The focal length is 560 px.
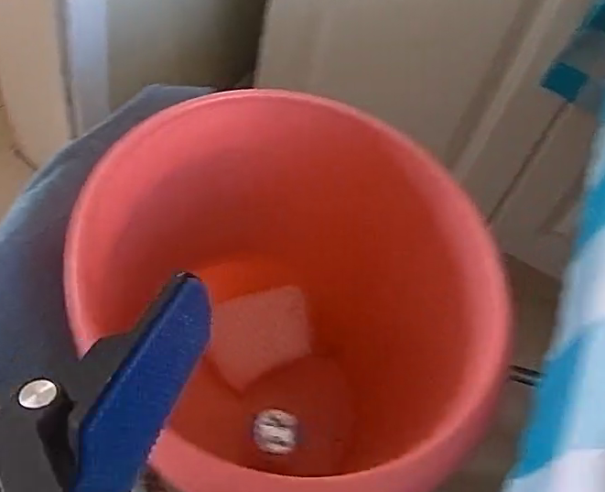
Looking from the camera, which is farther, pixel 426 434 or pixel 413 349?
pixel 413 349

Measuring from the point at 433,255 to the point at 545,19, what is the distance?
35.3 centimetres

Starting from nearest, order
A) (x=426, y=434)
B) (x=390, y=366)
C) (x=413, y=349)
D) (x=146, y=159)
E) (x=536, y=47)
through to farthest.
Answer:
(x=426, y=434) → (x=146, y=159) → (x=413, y=349) → (x=390, y=366) → (x=536, y=47)

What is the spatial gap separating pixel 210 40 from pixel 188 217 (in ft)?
1.697

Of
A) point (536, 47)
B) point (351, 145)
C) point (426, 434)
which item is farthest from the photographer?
point (536, 47)

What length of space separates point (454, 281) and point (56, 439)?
0.259m

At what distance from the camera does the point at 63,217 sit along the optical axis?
28.8 centimetres

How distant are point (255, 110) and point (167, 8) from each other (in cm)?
43.9

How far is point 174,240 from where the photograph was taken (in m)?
0.378

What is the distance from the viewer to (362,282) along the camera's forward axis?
0.398 metres

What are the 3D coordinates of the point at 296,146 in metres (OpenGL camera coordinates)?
(-0.004, 0.060, -0.335)

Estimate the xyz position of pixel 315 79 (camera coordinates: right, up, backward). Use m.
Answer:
(0.015, 0.228, -0.751)

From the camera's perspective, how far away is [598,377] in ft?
0.534

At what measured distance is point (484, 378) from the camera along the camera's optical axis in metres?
0.242

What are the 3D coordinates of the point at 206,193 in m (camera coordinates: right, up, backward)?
(-0.062, 0.031, -0.356)

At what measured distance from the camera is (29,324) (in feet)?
0.891

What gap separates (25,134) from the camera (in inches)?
30.79

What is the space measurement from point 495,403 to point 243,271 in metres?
0.242

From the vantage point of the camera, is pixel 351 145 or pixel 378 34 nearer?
pixel 351 145

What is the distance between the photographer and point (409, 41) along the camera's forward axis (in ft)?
2.052

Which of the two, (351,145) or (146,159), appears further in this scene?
(351,145)

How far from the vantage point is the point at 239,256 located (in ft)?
1.395

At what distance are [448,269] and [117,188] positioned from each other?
183 millimetres
